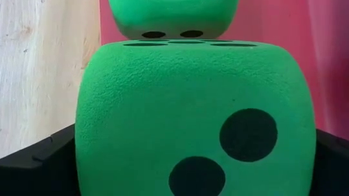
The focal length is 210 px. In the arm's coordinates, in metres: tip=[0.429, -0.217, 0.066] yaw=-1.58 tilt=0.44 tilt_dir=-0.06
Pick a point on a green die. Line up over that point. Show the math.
Green die: pixel (194, 118)
Spot straight below the gripper: (186, 118)
Gap right in the image ≈ -0.003 m
Gap up in the image ≈ 0.004 m
Image right, in the arm's axes = (cos(yaw), sin(yaw)) = (cos(-1.58), sin(-1.58)) = (-0.009, -1.000)
Image up, in the arm's axes = (-sin(yaw), cos(yaw)) = (1.000, -0.009)
Move = gap right × image right + gap up × image up = -0.003 × (-0.009, -1.000) + 0.004 × (1.000, -0.009) = (0.004, 0.003) m
New position = tip + move = (0.429, -0.217) + (0.004, 0.003) = (0.433, -0.214) m
Length of the move = √(0.004² + 0.003²) = 0.005 m
Lined up before moving (within 0.02 m)? 0.005 < 0.02, so yes
